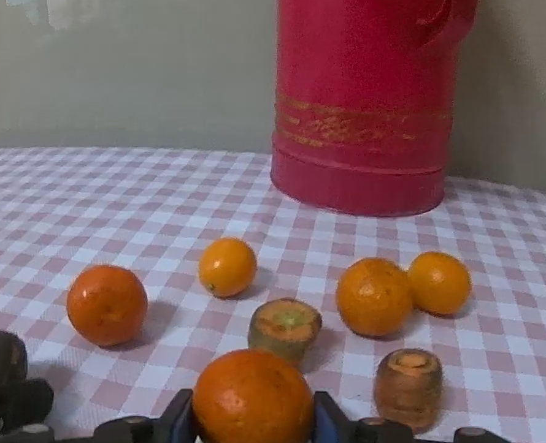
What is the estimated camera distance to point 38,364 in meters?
0.193

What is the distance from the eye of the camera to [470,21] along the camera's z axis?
0.260 metres

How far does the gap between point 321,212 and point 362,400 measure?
0.596 feet

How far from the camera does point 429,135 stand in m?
0.328

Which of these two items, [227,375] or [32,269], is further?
[32,269]

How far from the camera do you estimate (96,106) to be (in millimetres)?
513

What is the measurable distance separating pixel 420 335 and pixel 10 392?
191 millimetres

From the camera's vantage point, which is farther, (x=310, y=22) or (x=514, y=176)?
(x=514, y=176)

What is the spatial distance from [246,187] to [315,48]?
5.14 inches

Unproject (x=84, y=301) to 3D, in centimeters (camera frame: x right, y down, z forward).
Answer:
(-8.5, 3.4, 19.2)

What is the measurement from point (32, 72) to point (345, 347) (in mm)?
518

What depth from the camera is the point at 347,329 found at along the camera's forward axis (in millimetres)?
224

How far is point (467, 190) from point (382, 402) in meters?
0.293

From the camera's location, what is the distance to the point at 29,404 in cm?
14.5

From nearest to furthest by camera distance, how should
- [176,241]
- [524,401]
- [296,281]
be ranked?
[524,401], [296,281], [176,241]

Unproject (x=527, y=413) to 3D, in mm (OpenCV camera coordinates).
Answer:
(118, 83, 171)

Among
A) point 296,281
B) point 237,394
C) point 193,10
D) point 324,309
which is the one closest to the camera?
point 237,394

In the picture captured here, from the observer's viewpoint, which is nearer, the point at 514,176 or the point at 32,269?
the point at 32,269

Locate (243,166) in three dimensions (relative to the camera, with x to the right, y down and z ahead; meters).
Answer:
(-0.027, -0.052, 0.430)

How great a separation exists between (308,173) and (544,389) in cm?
22.7

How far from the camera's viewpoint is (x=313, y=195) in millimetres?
350

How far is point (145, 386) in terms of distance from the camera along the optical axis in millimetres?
185

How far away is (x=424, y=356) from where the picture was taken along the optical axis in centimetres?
16.9
